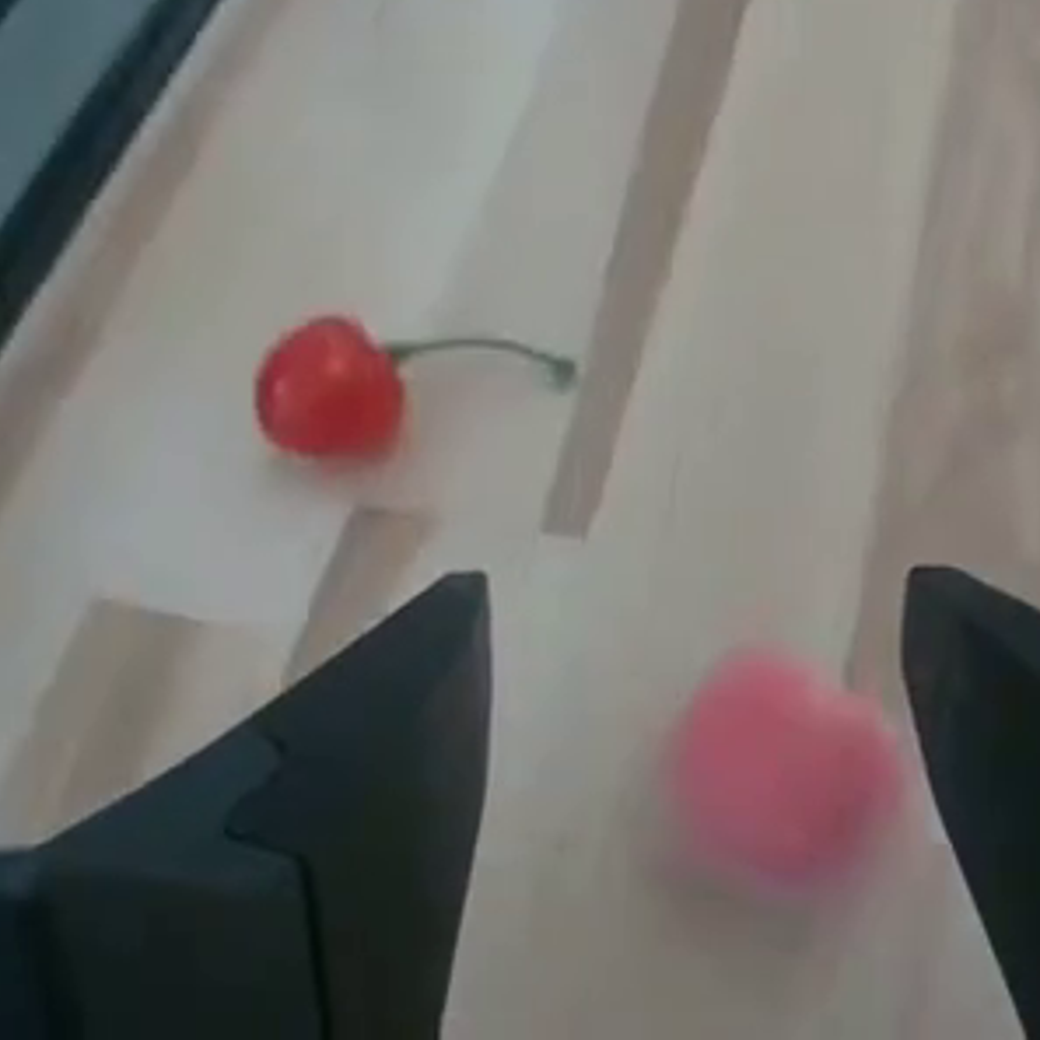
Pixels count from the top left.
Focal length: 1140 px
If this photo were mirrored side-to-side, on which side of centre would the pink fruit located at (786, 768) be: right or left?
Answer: Left
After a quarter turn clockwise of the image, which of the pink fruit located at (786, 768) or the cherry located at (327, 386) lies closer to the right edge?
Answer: The cherry
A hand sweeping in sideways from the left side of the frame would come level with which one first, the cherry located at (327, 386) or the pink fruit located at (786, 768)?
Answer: The cherry
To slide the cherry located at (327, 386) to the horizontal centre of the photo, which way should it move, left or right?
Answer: Right
